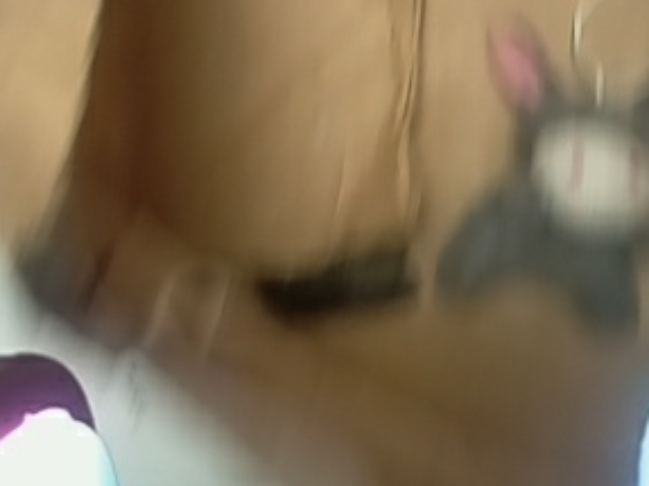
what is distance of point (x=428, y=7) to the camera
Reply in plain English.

Close to 20.7 centimetres.

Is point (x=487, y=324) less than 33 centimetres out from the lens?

Yes

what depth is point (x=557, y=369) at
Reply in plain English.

21.5 centimetres from the camera.

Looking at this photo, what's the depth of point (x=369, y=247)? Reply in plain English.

About 21.6 centimetres from the camera.

